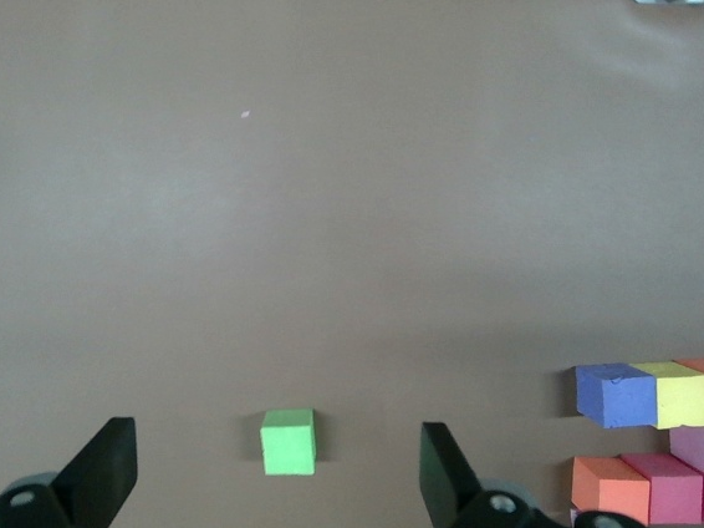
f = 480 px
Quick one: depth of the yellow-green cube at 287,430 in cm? 58.0 centimetres from the camera.
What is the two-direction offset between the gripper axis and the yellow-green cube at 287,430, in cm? Go 1.7 centimetres to the left and 17.3 centimetres down.
